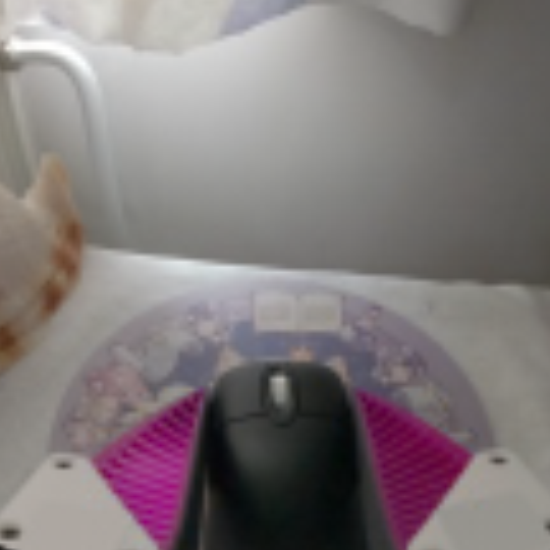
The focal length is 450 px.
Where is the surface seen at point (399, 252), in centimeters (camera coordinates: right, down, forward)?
(17.0, -2.9, 59.3)

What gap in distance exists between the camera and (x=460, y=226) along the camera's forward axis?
553 millimetres

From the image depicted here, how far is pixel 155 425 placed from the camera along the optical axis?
0.131m

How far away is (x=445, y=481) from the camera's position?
98 millimetres

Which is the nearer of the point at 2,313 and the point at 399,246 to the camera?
the point at 2,313

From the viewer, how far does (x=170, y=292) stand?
0.271m

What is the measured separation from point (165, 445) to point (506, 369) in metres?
0.204

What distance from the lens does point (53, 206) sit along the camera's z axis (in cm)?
27.1

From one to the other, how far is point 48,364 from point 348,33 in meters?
0.406

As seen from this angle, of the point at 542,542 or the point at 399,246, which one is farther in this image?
the point at 399,246

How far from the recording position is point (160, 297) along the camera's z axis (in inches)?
10.55

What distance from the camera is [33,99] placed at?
47.7cm

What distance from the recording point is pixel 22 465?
7.23 inches

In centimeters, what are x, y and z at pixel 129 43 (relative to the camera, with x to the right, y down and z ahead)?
(-11.8, -18.1, 30.7)

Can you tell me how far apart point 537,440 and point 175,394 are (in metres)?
0.197

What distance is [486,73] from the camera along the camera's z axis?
0.410 metres

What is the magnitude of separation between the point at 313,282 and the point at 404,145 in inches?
11.28

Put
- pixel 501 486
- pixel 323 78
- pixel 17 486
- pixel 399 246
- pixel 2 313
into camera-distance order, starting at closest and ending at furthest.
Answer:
pixel 501 486, pixel 17 486, pixel 2 313, pixel 323 78, pixel 399 246

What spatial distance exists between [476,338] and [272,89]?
1.143 feet

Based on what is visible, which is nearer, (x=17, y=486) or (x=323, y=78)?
(x=17, y=486)

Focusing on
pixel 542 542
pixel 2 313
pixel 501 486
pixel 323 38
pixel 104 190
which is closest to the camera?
pixel 542 542

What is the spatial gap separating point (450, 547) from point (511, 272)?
2.005 feet

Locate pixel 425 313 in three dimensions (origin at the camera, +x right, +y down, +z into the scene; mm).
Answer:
(93, 25, 266)
